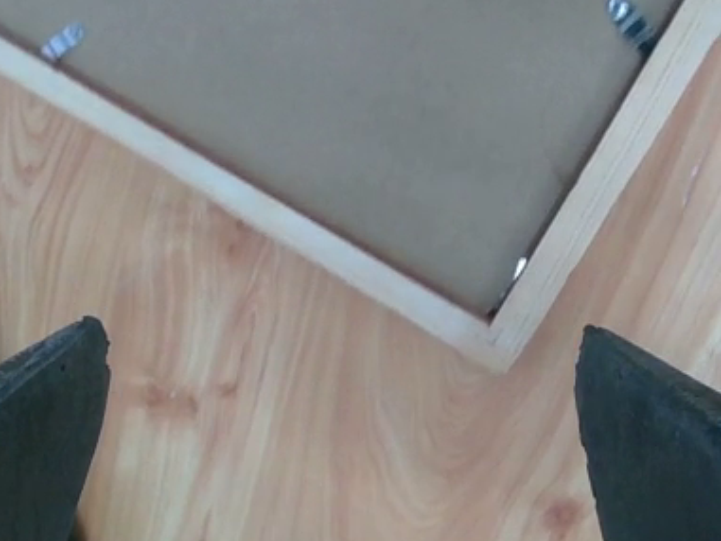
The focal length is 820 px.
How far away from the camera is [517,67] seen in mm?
280

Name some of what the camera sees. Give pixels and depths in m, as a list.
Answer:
- board (343, 8): 0.290 m

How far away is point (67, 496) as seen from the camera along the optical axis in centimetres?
12.8

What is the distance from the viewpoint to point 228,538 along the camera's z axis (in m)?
0.361

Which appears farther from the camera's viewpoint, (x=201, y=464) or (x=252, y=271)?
(x=201, y=464)

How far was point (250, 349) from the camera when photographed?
33.7 centimetres

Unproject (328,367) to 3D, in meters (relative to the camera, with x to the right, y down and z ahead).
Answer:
(-0.013, 0.039, 0.328)

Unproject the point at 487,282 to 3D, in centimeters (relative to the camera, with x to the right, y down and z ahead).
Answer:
(4.6, 0.4, 30.0)

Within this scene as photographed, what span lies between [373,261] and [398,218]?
0.019 metres

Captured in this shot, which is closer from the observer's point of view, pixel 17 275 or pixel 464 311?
pixel 464 311

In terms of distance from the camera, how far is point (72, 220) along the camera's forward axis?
349 millimetres

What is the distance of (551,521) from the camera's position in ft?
1.031

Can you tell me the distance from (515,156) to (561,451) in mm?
111

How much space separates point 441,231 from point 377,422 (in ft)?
0.270

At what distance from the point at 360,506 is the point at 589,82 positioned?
0.618 feet

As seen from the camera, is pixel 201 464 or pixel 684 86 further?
pixel 201 464

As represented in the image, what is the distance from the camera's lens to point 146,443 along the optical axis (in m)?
0.363

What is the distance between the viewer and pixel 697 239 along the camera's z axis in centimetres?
27.6
